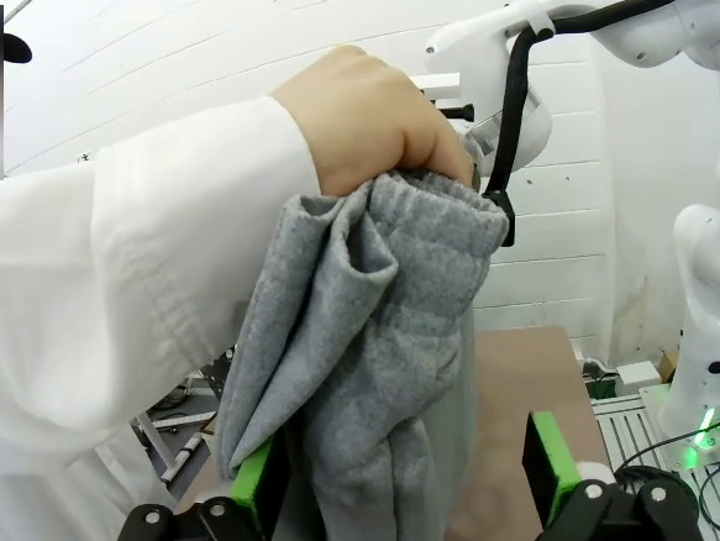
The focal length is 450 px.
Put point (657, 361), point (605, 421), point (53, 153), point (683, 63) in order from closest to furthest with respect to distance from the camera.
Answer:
1. point (605, 421)
2. point (683, 63)
3. point (657, 361)
4. point (53, 153)

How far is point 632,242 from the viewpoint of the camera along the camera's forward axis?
152.4 centimetres

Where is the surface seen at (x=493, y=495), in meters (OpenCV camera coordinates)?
(0.163, 0.272, 0.477)

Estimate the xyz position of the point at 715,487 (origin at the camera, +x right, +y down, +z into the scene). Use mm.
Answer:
(569, 339, 482)

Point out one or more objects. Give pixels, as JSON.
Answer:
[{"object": "grey cloth", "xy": [376, 353]}]

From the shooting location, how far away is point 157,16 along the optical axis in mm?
1611

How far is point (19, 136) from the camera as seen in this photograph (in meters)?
1.948

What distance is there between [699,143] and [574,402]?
140.4 cm

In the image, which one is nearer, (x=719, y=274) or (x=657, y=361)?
(x=719, y=274)

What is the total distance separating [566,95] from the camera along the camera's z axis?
4.648 feet

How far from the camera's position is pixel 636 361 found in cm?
166.5

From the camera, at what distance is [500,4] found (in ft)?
4.618

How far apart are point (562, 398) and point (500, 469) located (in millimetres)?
180

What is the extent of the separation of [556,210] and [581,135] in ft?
0.995

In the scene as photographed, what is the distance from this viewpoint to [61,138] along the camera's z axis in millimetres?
1921

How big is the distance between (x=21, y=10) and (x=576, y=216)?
292.5 cm

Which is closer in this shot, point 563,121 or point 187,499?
point 187,499

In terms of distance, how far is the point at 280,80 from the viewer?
65.32 inches
